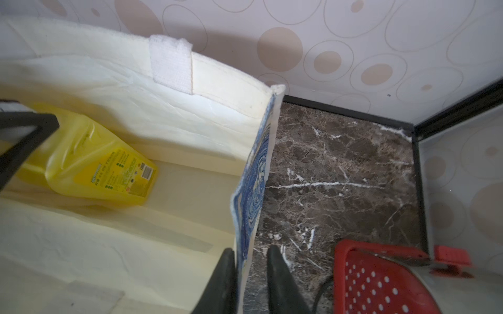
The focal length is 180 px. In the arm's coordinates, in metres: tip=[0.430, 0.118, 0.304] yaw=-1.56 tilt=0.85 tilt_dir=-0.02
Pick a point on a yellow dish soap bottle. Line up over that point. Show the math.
Yellow dish soap bottle: pixel (94, 162)
Where the gripper would land: (251, 256)
Gap right in the image ≈ -0.207 m
Gap up in the image ≈ 0.090 m
Image right, in the arm's axes = (cos(yaw), sin(yaw)) = (cos(-1.56), sin(-1.56)) = (0.011, -1.000)
Image up, in the arm's axes = (-sin(yaw), cos(yaw)) = (1.000, 0.011)
Move = gap right × image right + gap up × image up = -0.207 × (0.011, -1.000) + 0.090 × (1.000, 0.011) = (0.088, 0.208) m
New position = tip + move = (0.430, 0.118) + (0.088, 0.208) = (0.518, 0.326) m
Distance to move = √(0.088² + 0.208²) = 0.226 m
Already lined up (within 0.02 m)? 0.226 ≥ 0.02, so no
